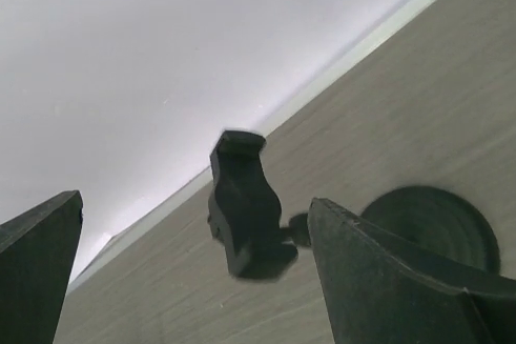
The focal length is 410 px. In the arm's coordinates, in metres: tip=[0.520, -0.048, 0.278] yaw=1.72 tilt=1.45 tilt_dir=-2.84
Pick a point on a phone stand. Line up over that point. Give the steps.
Phone stand: pixel (244, 209)
Spot straight below the gripper: (479, 291)
Offset right in the picture ≈ -0.021 m
Offset up in the picture ≈ 0.016 m
Picture right, in the arm's axes = (cos(yaw), sin(yaw)) = (cos(1.72), sin(1.72)) = (-0.149, 0.989)
Picture up, in the arm's axes = (-sin(yaw), cos(yaw)) = (-0.989, -0.149)
Move = offset right · picture right + offset up · picture up = -0.021 · (-0.149, 0.989) + 0.016 · (-0.989, -0.149) = (-0.013, -0.023) m
Target = tip + move = (0.520, -0.048) + (-0.013, -0.023) = (0.507, -0.071) m
Distance to move = √((-0.013)² + (-0.023)²) = 0.026 m
Lined up before moving (within 0.02 m)? 0.026 ≥ 0.02, so no
